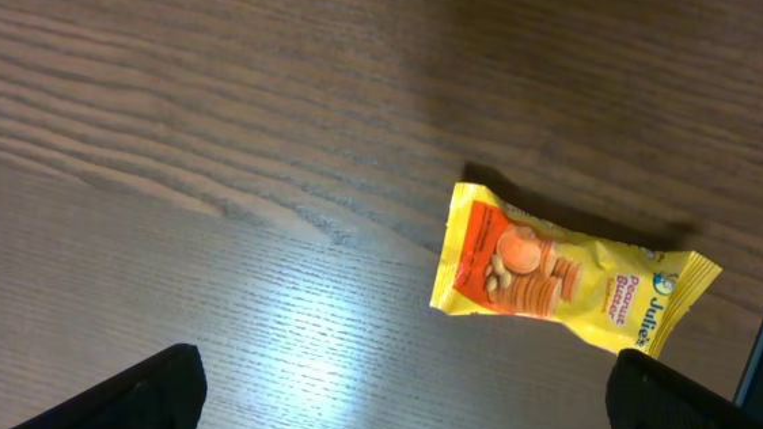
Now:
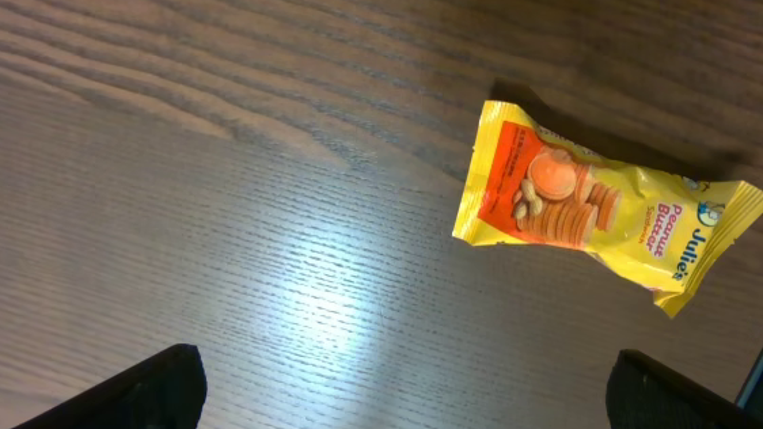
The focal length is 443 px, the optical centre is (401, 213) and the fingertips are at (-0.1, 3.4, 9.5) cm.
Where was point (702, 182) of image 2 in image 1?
[658, 252]
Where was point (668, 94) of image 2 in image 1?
[622, 172]
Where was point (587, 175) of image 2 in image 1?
[550, 251]
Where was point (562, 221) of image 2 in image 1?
[530, 293]
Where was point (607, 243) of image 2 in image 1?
[572, 313]
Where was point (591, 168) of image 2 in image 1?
[554, 244]
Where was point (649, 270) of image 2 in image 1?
[613, 337]
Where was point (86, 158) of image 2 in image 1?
[81, 235]
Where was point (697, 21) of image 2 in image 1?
[642, 109]
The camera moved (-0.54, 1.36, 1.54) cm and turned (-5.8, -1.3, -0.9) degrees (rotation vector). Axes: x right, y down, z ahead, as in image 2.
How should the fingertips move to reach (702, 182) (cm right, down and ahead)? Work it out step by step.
Same point in image 1: (658, 252)
Lens distortion: small
Corrected for the turn = (658, 252) rotated by (5.8, 1.3, 0.9) degrees = (670, 211)
Parallax in x = 670 - 702 = -32 px
Pixels from centre = 670 - 401 = 269 px
Depth = (focal length * move right - pixels from centre * move ahead) / parallax = (443 * (-0.54) - 269 * 1.54) / (-32) = (-239.22 - 414.26) / (-32) = -653.48 / (-32) = 20.4 cm
Right of the camera = (x - centre x) * depth / focal length = (702 - 401) * 20.4 / 443 = 13.9 cm
Down from the camera = (y - centre y) * depth / focal length = (182 - 213) * 20.4 / 443 = -1.4 cm
Offset = (right, down, depth) - fingertips = (13.9, -1.4, 20.4) - (-0.1, 3.4, 9.5) = (14.0, -4.8, 10.9) cm
If I closed now, would that point be between the fingertips? no
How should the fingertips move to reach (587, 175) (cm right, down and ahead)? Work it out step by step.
Same point in image 1: (550, 251)
Lens distortion: small
Corrected for the turn = (550, 251) rotated by (5.8, 1.3, 0.9) degrees = (560, 209)
Parallax in y = 209 - 175 = 34 px
Pixels from centre = 209 - 213 = -4 px
Depth = (focal length * move down - pixels from centre * move ahead) / parallax = (443 * 1.36 - (-4) * 1.54) / 34 = (602.48 - (-6.16)) / 34 = 608.64 / 34 = 17.9 cm
Right of the camera = (x - centre x) * depth / focal length = (587 - 401) * 17.9 / 443 = 7.5 cm
Down from the camera = (y - centre y) * depth / focal length = (175 - 213) * 17.9 / 443 = -1.5 cm
Offset = (right, down, depth) - fingertips = (7.5, -1.5, 17.9) - (-0.1, 3.4, 9.5) = (7.6, -4.9, 8.4) cm
If I closed now, would that point be between the fingertips? no
